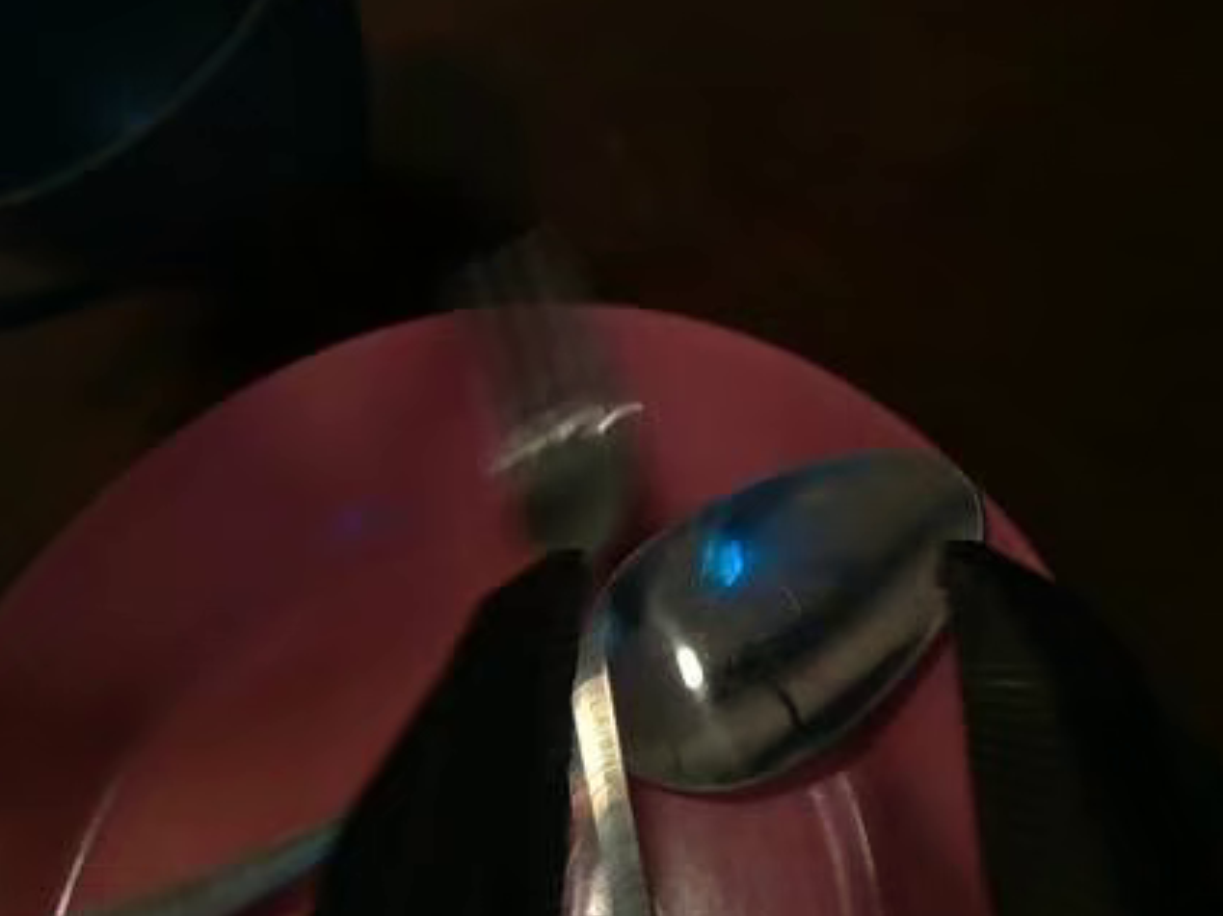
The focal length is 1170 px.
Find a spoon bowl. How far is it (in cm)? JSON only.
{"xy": [787, 611], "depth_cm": 16.2}
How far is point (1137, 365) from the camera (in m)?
0.184
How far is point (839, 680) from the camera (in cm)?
15.8
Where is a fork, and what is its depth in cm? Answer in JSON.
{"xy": [617, 839], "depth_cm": 16.0}
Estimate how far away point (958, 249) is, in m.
0.210
